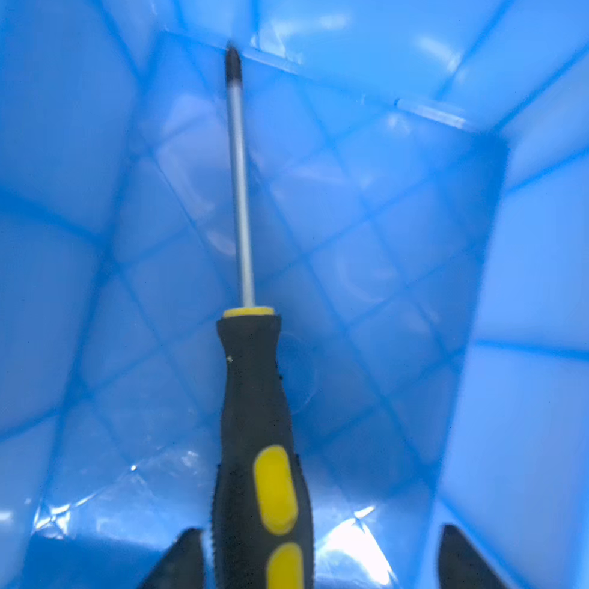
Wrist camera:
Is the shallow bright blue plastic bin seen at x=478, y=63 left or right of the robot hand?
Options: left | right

right

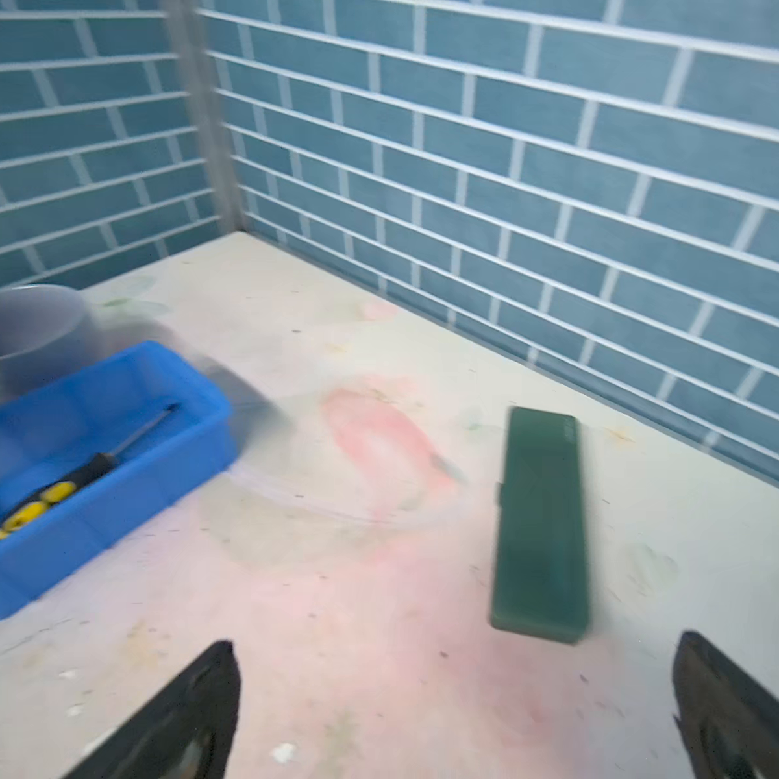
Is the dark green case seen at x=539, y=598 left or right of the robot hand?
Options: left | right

right

